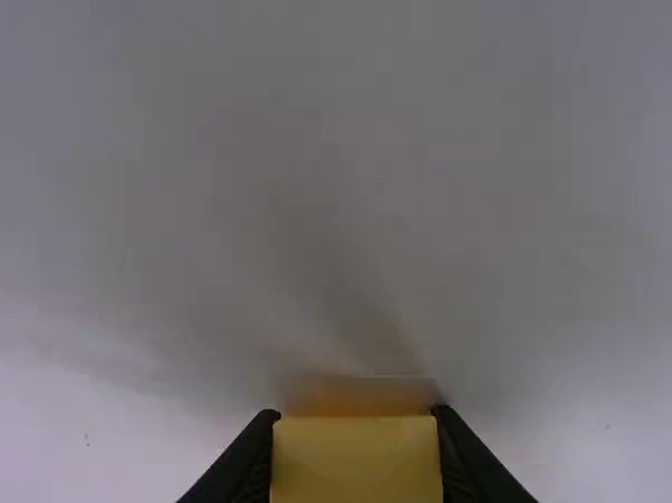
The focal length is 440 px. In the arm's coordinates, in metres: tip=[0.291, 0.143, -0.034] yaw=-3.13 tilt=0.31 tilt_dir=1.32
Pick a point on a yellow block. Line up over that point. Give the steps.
Yellow block: at (357, 481)
Spot straight below the gripper: (363, 406)
Offset right in the picture: about 0.000 m
Offset up in the picture: about 0.008 m, ignoring height (the point only appears below the landing spot because of the viewpoint)
Picture right, in the arm's axes = (cos(yaw), sin(yaw)) = (cos(-3.13), sin(-3.13)) = (-1.000, -0.012)
Picture up, in the arm's axes = (-sin(yaw), cos(yaw)) = (0.012, -1.000)
Move = offset right * picture right + offset up * picture up = 0.000 * (-1.000, -0.012) + 0.008 * (0.012, -1.000) = (0.000, -0.008) m
Goal = tip + move = (0.291, 0.143) + (0.000, -0.008) = (0.291, 0.135) m
Distance to move = sqrt(0.000^2 + (-0.008)^2) = 0.008 m
Already lined up (within 0.02 m)? 0.008 < 0.02, so yes
